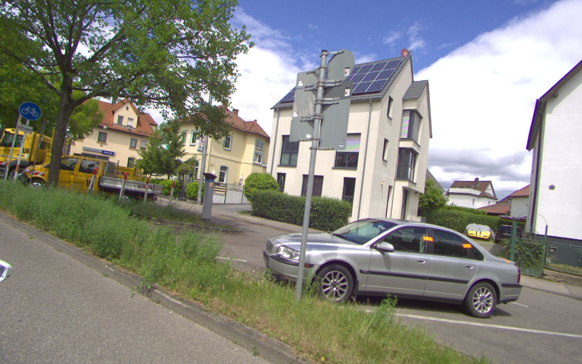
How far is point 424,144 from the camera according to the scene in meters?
23.7

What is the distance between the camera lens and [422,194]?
28.0 m

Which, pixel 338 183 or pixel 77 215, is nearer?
pixel 77 215

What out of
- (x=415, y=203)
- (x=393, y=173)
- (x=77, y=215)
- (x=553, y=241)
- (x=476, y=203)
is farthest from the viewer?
(x=476, y=203)

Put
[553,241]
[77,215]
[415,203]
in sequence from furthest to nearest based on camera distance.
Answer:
1. [415,203]
2. [553,241]
3. [77,215]

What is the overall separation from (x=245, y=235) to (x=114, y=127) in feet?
140

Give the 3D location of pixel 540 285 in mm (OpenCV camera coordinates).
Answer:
(8314, 3063, 9999)

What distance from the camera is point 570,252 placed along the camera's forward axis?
12710 mm

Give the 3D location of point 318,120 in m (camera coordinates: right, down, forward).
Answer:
(0.35, -0.88, 3.93)

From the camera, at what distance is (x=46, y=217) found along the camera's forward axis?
5927 mm

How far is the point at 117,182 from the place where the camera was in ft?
43.4

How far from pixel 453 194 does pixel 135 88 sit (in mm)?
70024

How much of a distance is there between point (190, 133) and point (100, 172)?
17.3 metres

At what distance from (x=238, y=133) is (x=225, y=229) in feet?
67.8

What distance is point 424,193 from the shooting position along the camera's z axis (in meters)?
25.0

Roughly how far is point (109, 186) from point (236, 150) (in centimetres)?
1799

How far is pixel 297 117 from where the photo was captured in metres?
4.20

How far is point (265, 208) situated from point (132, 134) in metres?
36.6

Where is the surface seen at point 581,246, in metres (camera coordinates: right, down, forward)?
(12.11, 2.26, 12.53)

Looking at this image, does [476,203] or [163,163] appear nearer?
[163,163]

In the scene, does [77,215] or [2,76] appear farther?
[2,76]

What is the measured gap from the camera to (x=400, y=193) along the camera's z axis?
21.3 metres

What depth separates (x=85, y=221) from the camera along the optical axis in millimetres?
5439
